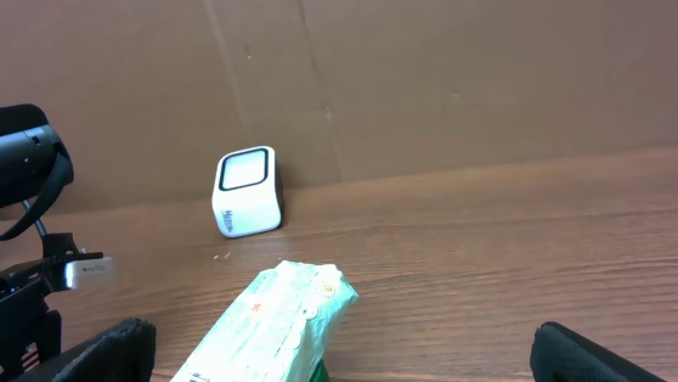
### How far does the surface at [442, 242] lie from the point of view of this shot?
The depth is 0.440 m.

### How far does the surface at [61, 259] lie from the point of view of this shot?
The depth is 0.319 m.

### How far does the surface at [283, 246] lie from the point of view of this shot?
The depth is 0.510 m.

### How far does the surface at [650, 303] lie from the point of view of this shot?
The depth is 0.304 m.

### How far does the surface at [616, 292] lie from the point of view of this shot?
The depth is 0.321 m.

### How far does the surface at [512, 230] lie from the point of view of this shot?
The depth is 0.433 m.

